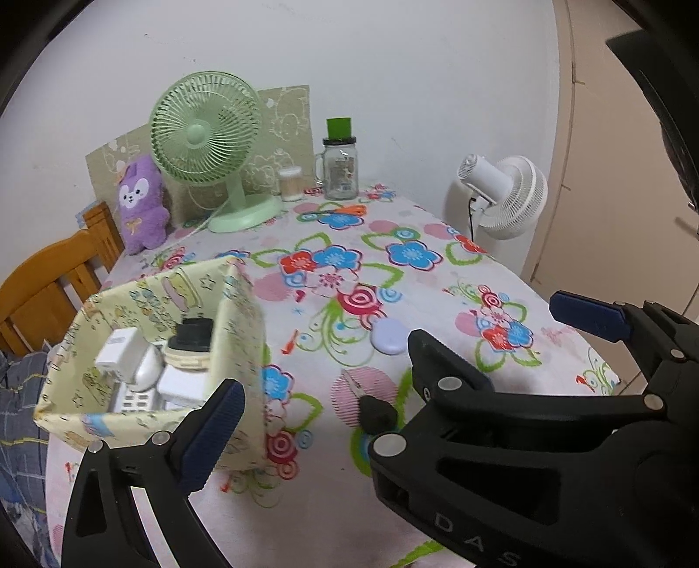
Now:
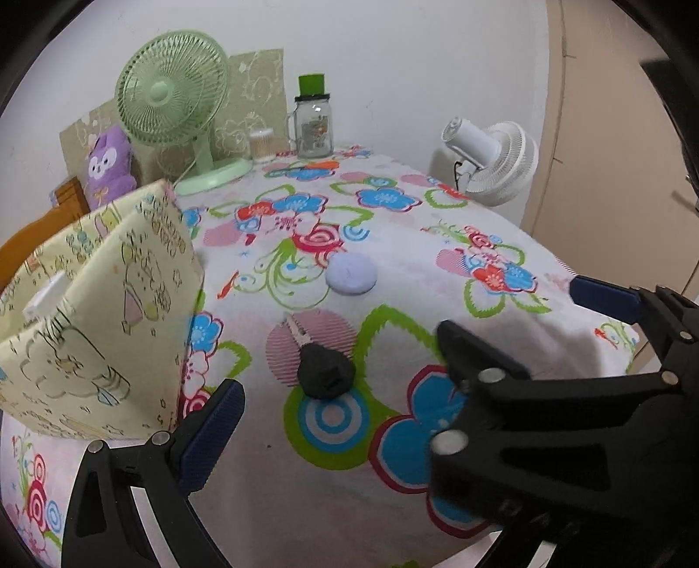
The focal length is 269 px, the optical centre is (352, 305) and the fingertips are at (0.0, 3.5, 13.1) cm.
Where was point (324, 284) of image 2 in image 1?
[369, 344]
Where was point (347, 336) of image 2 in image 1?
[390, 389]
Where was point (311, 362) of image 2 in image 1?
[367, 409]
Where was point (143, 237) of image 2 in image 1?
[237, 321]
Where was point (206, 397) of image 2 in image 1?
[288, 436]
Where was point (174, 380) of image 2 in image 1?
[262, 425]
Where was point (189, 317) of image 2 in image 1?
[262, 370]
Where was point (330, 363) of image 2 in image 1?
[380, 410]
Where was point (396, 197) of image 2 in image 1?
[421, 252]
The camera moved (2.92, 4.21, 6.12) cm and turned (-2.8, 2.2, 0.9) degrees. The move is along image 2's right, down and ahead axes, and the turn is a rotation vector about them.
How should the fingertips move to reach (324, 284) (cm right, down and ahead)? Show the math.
Match in image 1: (369, 344)
Lens distortion: small
With the camera's turn undone = (369, 344) rotated by (2.8, -2.2, -0.9) degrees = (359, 330)
Disparity in y = 330 − 284 = 46 px
Pixels from centre = 330 − 305 = 25 px
Depth = (focal length × move down − pixels from centre × move ahead) ÷ disparity = (269 × 4.21 − 25 × 6.12) ÷ 46 = (1132.49 − 153) ÷ 46 = 979.49 ÷ 46 = 21.3 cm
Right of the camera = (x − centre x) × depth ÷ focal length = (324 − 352) × 21.3 ÷ 269 = -2.2 cm
Down from the camera = (y − centre y) × depth ÷ focal length = (284 − 305) × 21.3 ÷ 269 = -1.7 cm
From the fingertips = (right, down, depth) − fingertips = (-2.2, -1.7, 21.3) − (0.0, 3.5, 13.1) = (-2.2, -5.2, 8.2) cm
Between the fingers? no
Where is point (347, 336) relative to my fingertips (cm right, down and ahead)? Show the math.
Match in image 1: (390, 389)
Lens distortion: too large to triangulate
Estimated depth ≈ 16.8 cm
Right of the camera = (x − centre x) × depth ÷ focal length = (347 − 352) × 16.8 ÷ 269 = -0.3 cm
Down from the camera = (y − centre y) × depth ÷ focal length = (336 − 305) × 16.8 ÷ 269 = 1.9 cm
From the fingertips = (right, down, depth) − fingertips = (-0.3, 1.9, 16.8) − (0.0, 3.5, 13.1) = (-0.3, -1.6, 3.7) cm
Between the fingers? no
